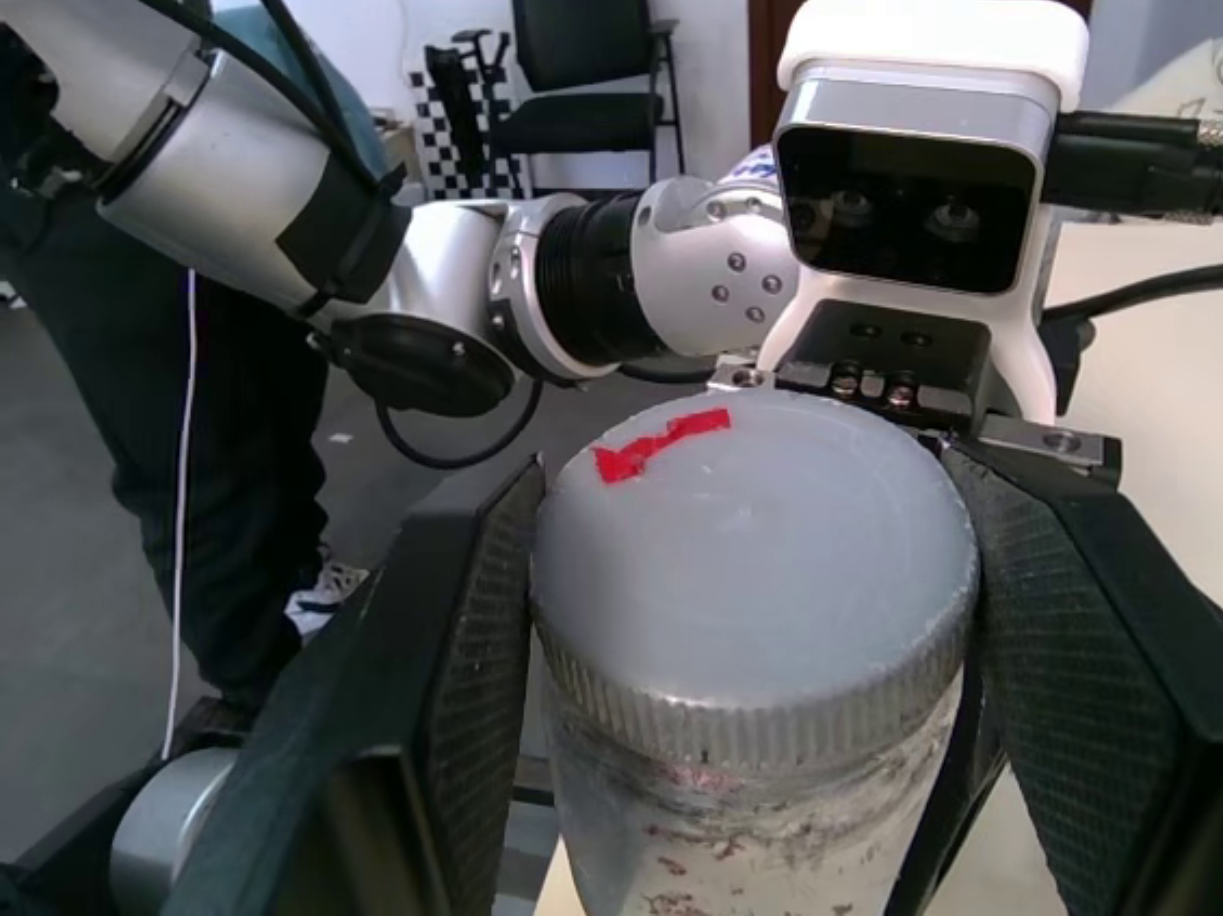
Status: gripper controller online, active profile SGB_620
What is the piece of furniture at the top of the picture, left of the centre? It is a black chair with armrests.
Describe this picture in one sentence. A black gripper holds a scuffed container with a grey screw-on lid, with a silver and white robot arm, a person's legs and a black chair behind it.
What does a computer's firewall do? It filters network traffic to block unwanted connections.
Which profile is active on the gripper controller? The active profile is SGB_620.
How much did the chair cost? The photo can't show that.
Could you tell me the width of the grey ribbed lid at 747,557 in centimeters? Roughly is fine. Don't use digits. Five centimetres
